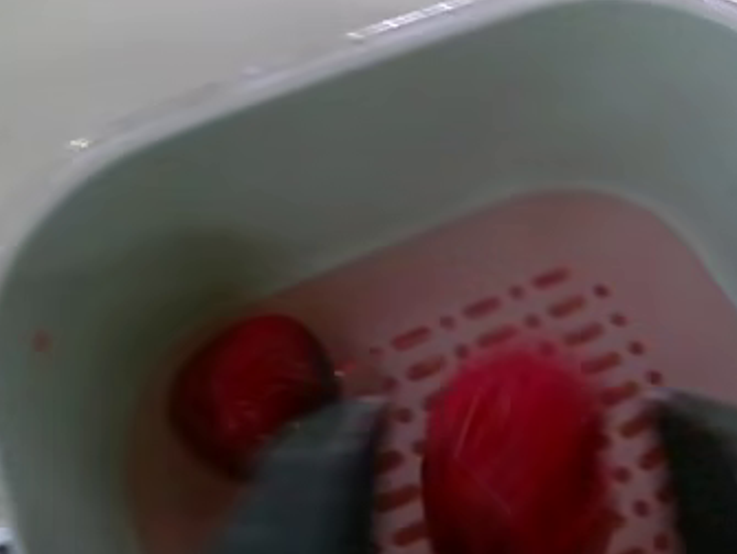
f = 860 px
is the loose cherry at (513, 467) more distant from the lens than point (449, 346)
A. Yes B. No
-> B. No
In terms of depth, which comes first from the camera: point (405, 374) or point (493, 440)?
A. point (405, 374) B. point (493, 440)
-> B. point (493, 440)
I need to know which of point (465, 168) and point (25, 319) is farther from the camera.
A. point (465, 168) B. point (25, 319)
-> A. point (465, 168)
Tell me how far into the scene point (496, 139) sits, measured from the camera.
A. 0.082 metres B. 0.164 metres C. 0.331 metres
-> B. 0.164 metres
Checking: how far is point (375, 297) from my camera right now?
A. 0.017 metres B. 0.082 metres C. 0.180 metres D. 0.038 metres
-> C. 0.180 metres
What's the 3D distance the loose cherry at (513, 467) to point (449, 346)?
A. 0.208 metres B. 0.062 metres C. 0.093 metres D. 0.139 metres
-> C. 0.093 metres
